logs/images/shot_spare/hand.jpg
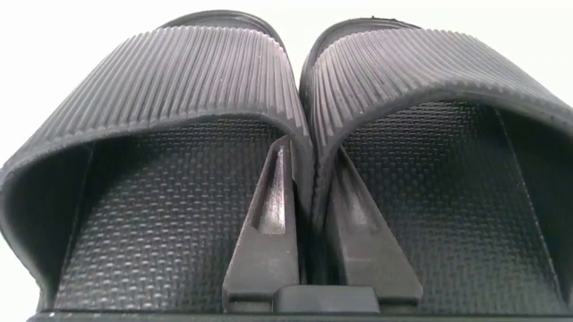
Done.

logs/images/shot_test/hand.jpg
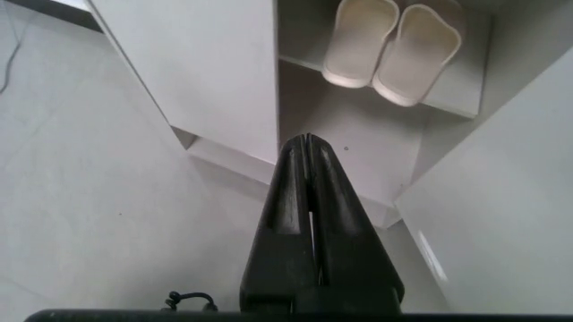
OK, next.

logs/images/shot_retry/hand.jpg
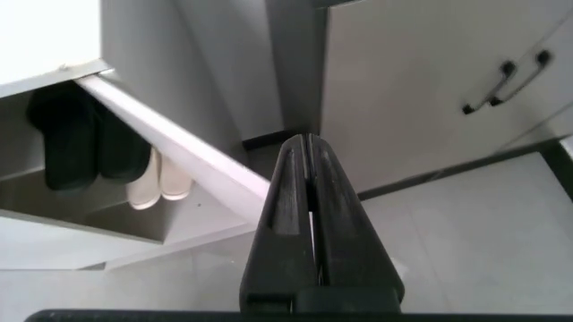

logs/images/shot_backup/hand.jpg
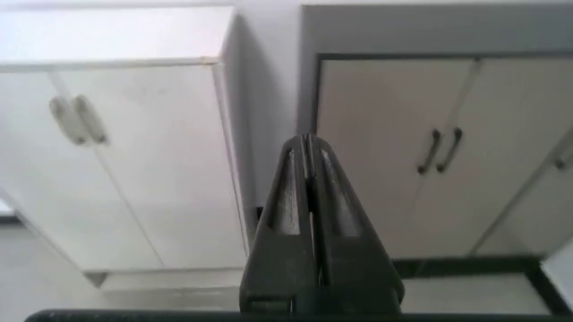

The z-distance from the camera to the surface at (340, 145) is 69.2 cm.
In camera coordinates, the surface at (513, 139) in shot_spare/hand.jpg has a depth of 13.9 cm.
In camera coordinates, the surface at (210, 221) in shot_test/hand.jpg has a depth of 79.1 cm.
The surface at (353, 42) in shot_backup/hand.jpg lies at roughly 53.4 cm from the camera.
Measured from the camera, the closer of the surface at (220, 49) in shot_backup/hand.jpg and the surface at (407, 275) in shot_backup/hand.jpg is the surface at (220, 49) in shot_backup/hand.jpg.
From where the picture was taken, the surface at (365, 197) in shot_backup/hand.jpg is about 83.9 cm away.
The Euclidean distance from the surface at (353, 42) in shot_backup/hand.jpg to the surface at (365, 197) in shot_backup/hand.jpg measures 45.5 cm.
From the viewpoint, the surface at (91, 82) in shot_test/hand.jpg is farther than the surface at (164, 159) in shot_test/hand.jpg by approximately 14.9 cm.
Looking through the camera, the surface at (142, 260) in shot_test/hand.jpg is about 76.1 cm away.
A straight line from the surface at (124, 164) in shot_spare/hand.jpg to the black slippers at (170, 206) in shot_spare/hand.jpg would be 3.0 cm long.
